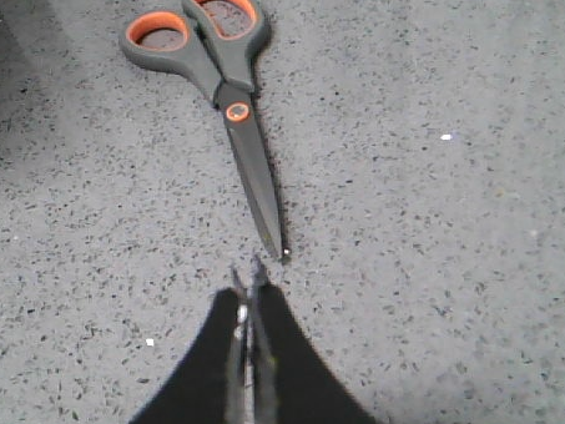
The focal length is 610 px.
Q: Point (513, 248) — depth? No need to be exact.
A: 0.23 m.
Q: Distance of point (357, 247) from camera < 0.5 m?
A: Yep.
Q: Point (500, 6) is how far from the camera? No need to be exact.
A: 0.32 m.
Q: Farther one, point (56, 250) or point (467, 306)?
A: Point (56, 250).
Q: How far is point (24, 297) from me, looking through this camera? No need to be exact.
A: 0.24 m.
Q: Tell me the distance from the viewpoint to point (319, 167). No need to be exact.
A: 0.26 m.
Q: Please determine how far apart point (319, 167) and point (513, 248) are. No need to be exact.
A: 0.08 m.
